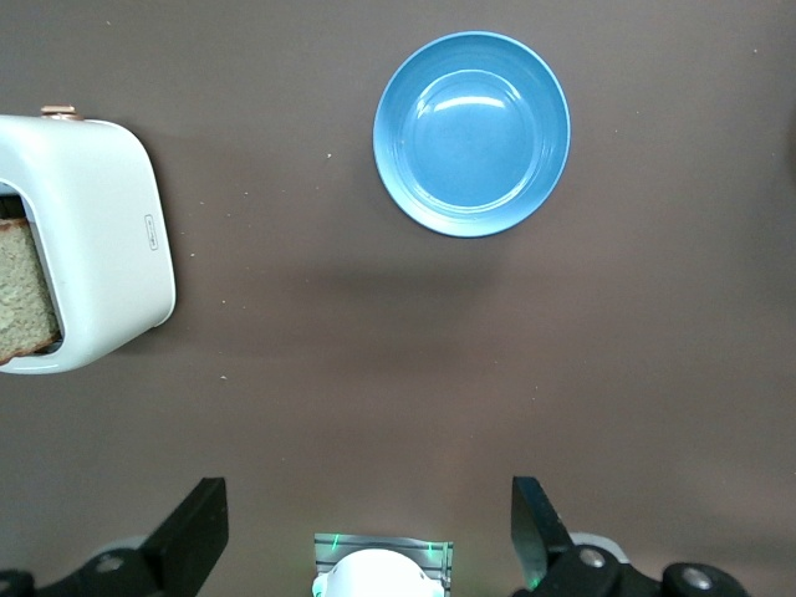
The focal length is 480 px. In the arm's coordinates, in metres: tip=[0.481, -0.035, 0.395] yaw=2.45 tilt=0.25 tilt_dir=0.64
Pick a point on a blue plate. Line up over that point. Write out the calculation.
Blue plate: pixel (470, 129)
Where the gripper would land: (414, 242)
Error right in the image: about 0.061 m
Error up in the image: about 0.119 m
Image right, in the arm's axes = (cos(yaw), sin(yaw)) = (cos(2.45), sin(2.45)) = (-0.770, 0.638)
Image up, in the arm's axes = (-sin(yaw), cos(yaw)) = (-0.638, -0.770)
Move = error right * image right + error up * image up = 0.061 * (-0.770, 0.638) + 0.119 * (-0.638, -0.770) = (-0.123, -0.053) m
Target = tip + move = (0.481, -0.035) + (-0.123, -0.053) = (0.358, -0.088) m
Distance to move = sqrt((-0.123)^2 + (-0.053)^2) = 0.134 m
Lined up to begin with (within 0.02 m)? 0.134 >= 0.02, so no
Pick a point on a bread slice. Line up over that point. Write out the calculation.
Bread slice: pixel (29, 323)
Where the gripper would land: (414, 242)
Error right in the image: about -0.320 m
Error up in the image: about -0.030 m
Image right, in the arm's axes = (cos(yaw), sin(yaw)) = (cos(2.45), sin(2.45)) = (-0.770, 0.638)
Image up, in the arm's axes = (-sin(yaw), cos(yaw)) = (-0.638, -0.770)
Move = error right * image right + error up * image up = -0.320 * (-0.770, 0.638) + (-0.030) * (-0.638, -0.770) = (0.266, -0.181) m
Target = tip + move = (0.481, -0.035) + (0.266, -0.181) = (0.747, -0.216) m
Distance to move = sqrt(0.266^2 + (-0.181)^2) = 0.322 m
Lined up to begin with (within 0.02 m)? 0.322 >= 0.02, so no
